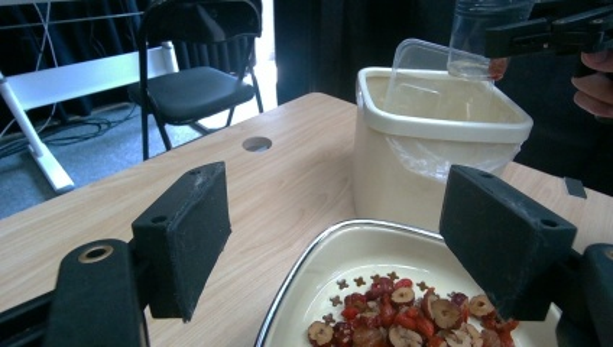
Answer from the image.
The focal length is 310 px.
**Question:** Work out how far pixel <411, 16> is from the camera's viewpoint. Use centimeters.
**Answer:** 131.6 cm from the camera.

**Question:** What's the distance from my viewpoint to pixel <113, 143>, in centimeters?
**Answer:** That's 167.9 cm.

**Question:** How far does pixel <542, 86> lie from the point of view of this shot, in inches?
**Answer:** Estimated at 41.7 in.

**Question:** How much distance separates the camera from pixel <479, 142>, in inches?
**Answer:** Its depth is about 11.0 in.

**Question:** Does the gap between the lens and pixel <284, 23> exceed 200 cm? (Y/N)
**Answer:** N

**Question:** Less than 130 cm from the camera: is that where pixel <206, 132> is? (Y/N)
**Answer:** N

